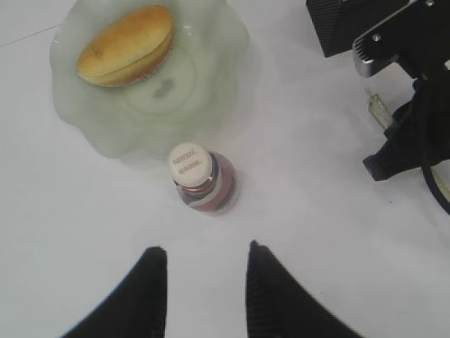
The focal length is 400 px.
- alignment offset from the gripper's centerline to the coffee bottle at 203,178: left 0.1 cm, down 4.0 cm
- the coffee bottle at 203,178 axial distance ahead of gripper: 17.1 cm
